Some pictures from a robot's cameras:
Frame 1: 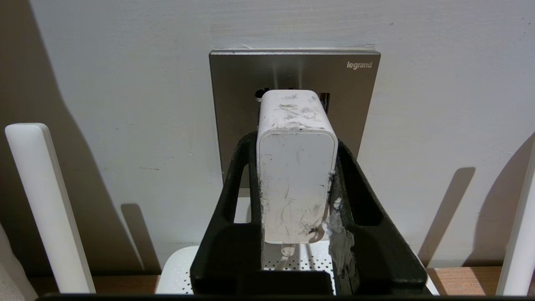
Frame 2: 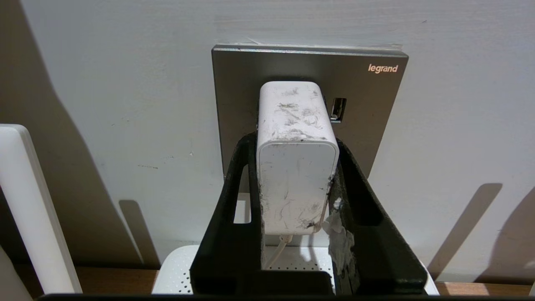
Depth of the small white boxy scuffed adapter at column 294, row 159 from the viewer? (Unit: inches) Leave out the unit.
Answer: 4.1
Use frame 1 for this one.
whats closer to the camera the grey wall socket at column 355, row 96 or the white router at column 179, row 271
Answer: grey wall socket
